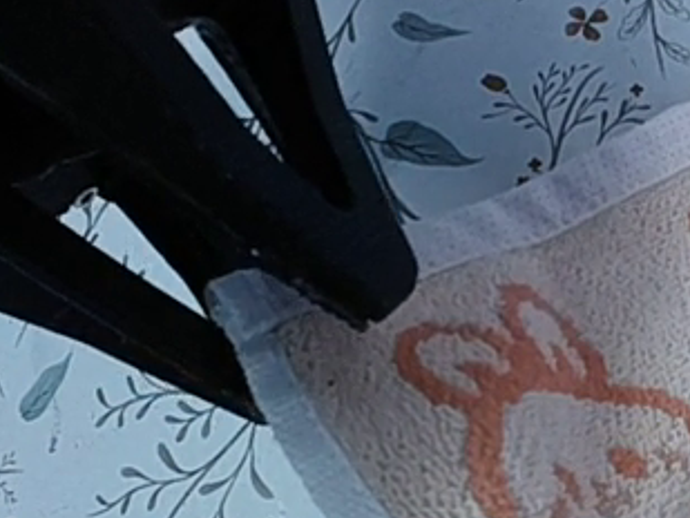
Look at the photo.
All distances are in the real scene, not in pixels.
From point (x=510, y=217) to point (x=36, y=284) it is 8.7 cm.
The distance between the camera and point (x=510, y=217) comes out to 14.4 cm.
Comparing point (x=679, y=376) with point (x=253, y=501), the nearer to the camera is point (x=679, y=376).
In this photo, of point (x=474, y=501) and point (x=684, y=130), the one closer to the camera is point (x=474, y=501).
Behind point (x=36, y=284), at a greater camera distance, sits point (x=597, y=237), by 3.0 cm.
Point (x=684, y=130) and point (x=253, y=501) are 15.2 cm apart.
